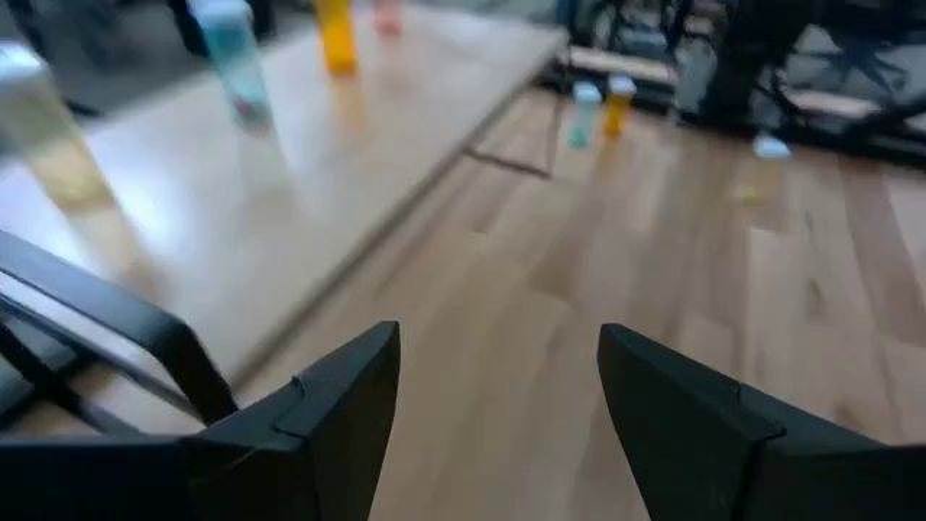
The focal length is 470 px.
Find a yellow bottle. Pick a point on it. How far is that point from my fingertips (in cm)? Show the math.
Where the fingertips would meet: at (509, 346), depth ~ 11.0 cm
Yellow bottle: at (622, 89), depth ~ 53.6 cm
Ahead = object depth - fingertip depth = 53.6 - 11.0 = 42.6 cm
Right of the fingertips ~ 17.0 cm
Down from the fingertips ~ -22.0 cm
Distance = sqrt(ahead**2 + right**2 + down**2) = sqrt(42.6**2 + 17.0**2 + (-22.0)**2) = 50.9 cm
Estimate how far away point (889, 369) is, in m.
0.330
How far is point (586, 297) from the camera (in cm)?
37.7
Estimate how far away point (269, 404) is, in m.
0.066
